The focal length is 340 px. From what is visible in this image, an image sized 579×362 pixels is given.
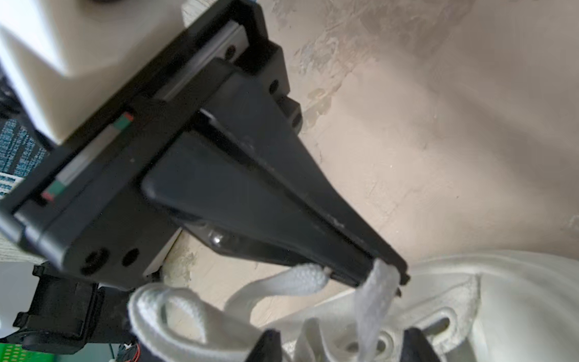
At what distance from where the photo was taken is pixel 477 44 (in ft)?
0.70

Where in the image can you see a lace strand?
(374, 304)

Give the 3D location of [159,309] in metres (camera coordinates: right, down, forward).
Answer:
(-0.040, 0.038, 0.121)

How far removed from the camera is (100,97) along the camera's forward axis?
4.35 inches

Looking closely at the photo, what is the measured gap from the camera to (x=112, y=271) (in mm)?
118

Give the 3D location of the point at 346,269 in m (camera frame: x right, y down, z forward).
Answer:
(0.018, 0.025, 0.104)

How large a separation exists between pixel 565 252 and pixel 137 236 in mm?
180

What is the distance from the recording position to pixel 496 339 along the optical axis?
122mm

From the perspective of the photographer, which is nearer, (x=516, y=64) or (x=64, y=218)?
(x=64, y=218)

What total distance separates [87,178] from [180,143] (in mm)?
25

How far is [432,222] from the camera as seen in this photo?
20.9cm

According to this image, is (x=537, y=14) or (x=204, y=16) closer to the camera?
(x=204, y=16)

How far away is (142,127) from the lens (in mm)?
109

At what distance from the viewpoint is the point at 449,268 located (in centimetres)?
15.1

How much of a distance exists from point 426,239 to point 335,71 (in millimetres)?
194

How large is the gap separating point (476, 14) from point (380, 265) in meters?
0.21

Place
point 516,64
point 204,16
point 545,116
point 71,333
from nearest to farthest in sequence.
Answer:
point 204,16, point 545,116, point 516,64, point 71,333

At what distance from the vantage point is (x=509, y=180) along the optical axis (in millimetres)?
176
